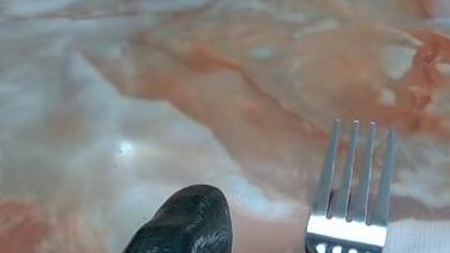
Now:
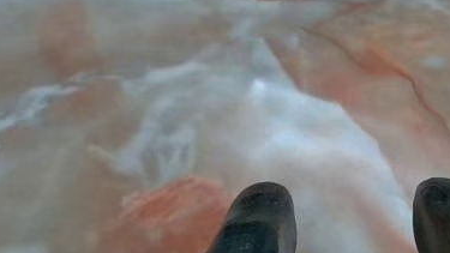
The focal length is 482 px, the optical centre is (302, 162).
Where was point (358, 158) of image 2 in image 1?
[191, 147]
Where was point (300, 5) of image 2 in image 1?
[120, 20]
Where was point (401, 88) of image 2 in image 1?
[231, 78]
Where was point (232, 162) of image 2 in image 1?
[47, 175]
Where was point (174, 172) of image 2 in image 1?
out of view
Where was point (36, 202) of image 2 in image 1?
out of view
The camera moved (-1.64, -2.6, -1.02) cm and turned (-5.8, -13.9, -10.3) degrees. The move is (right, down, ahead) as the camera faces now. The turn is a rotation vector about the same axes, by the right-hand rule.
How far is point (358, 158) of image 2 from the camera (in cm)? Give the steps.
Same point in image 1: (191, 147)
Lens distortion: small
Without the rotation = (191, 147) rotated by (5.8, 13.9, 10.3) degrees = (318, 90)
Parallax in y = 90 - 158 = -68 px
Pixels from centre = 90 - 162 = -72 px
Depth = (focal length × move down - pixels from centre × move ahead) / parallax = (482 × (-2.6) - (-72) × (-1.02)) / (-68) = (-1253.2 - 73.44) / (-68) = -1326.64 / (-68) = 19.5 cm
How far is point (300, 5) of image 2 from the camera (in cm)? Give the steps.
Same point in image 1: (120, 20)
Lens distortion: small
Without the rotation = (120, 20) rotated by (5.8, 13.9, 10.3) degrees = (271, -45)
Parallax in y = -45 - 5 = -50 px
Pixels from centre = -45 - 162 = -207 px
Depth = (focal length × move down - pixels from centre × move ahead) / parallax = (482 × (-2.6) - (-207) × (-1.02)) / (-50) = (-1253.2 - 211.14) / (-50) = -1464.34 / (-50) = 29.3 cm
